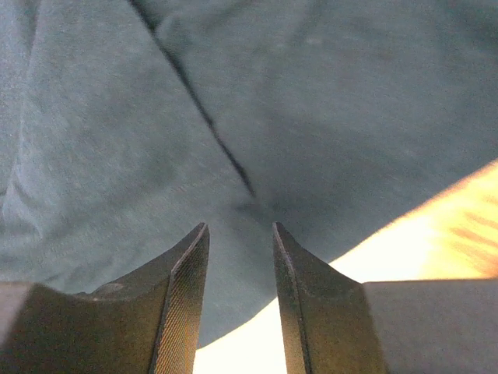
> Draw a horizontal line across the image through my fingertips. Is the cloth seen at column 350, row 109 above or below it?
Above.
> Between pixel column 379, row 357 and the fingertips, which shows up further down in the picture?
Pixel column 379, row 357.
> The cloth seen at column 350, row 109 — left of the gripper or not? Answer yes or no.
No.
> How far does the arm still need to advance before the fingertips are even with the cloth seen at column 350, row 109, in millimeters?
36 millimeters.
